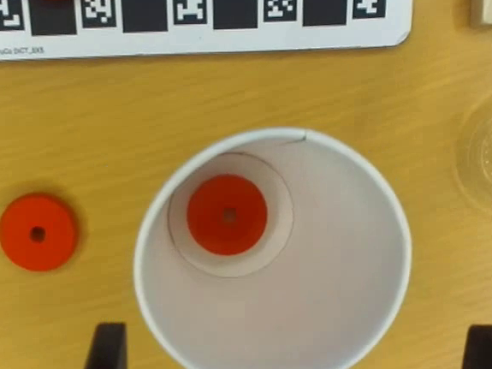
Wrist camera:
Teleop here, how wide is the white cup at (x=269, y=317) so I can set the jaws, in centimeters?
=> 8.7 cm
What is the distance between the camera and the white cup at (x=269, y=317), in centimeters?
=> 25.6 cm
